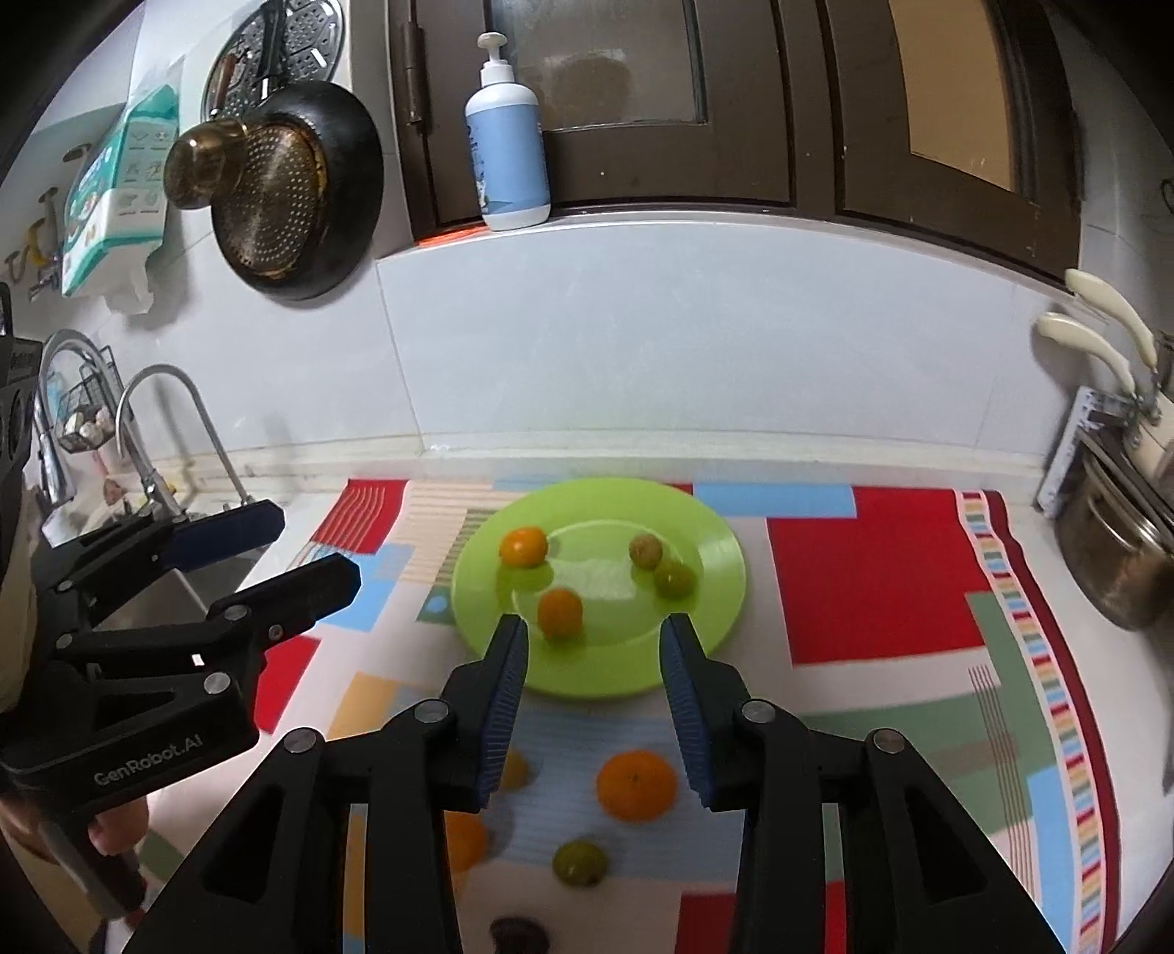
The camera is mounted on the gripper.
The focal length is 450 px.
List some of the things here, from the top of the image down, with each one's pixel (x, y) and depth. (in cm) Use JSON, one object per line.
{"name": "blue white pump bottle", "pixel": [504, 129], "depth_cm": 25.5}
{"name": "green plate", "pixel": [589, 525], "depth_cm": 38.8}
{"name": "orange fruit", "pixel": [523, 547], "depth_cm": 34.4}
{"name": "small brown fruit", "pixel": [646, 550], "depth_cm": 33.5}
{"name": "small green fruit", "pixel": [673, 580], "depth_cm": 30.9}
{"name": "orange fruit", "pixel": [560, 611], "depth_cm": 29.4}
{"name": "orange fruit", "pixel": [639, 785], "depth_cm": 19.1}
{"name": "orange fruit", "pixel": [467, 837], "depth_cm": 17.1}
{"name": "small green fruit", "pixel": [578, 863], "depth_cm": 16.6}

